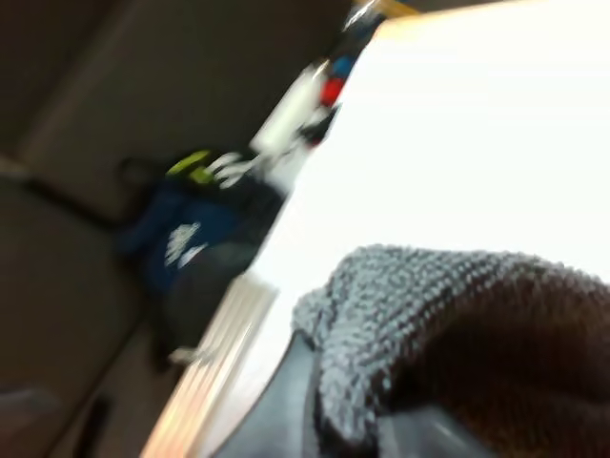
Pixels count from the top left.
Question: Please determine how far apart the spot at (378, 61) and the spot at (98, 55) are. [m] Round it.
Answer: About 0.54 m.

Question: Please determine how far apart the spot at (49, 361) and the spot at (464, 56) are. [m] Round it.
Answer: About 1.00 m.

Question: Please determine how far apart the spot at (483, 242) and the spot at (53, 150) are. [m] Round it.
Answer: About 0.83 m.

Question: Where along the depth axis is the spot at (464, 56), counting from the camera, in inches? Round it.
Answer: About 28 in.

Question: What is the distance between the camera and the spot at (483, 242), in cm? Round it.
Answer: About 57 cm.

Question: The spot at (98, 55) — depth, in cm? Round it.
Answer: About 106 cm.

